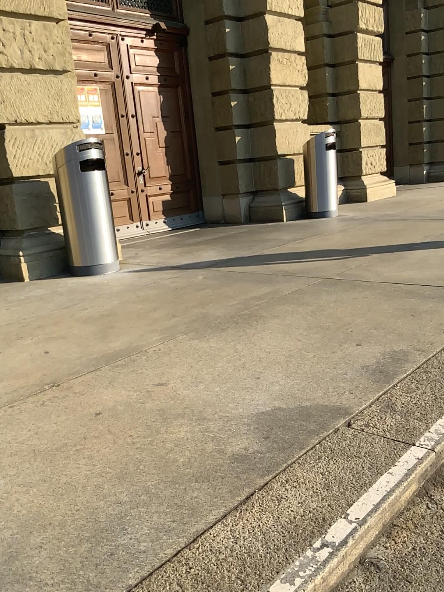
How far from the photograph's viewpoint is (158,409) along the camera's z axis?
95.7 inches

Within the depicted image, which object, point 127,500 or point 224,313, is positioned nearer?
point 127,500

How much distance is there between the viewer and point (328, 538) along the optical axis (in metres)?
1.56

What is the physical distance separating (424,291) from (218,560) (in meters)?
2.76

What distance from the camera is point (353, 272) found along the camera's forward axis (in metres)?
4.48

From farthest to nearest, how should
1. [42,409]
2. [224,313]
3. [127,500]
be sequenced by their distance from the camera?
[224,313], [42,409], [127,500]

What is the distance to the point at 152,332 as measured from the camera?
3.47 meters

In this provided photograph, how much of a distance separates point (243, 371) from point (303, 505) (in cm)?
113

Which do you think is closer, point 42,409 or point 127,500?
point 127,500

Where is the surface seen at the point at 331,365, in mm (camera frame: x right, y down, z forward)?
(511, 328, 2728)

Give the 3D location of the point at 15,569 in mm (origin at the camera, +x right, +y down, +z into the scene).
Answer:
(-536, 709, 1527)

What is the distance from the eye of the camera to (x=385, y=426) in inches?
82.5

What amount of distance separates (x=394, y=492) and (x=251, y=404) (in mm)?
783

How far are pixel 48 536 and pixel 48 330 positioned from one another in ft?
7.17

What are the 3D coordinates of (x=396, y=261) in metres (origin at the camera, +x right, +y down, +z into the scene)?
(1.39, -0.27, 4.63)

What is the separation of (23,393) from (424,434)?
1769 millimetres

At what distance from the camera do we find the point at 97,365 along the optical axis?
3.00 metres

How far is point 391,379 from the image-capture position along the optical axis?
2499 mm

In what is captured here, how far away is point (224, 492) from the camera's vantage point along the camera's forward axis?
1.78m

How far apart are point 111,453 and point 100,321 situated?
1.78 metres

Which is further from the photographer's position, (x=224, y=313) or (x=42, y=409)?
(x=224, y=313)

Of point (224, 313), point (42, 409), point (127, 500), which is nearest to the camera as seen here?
point (127, 500)

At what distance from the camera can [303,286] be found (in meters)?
4.24
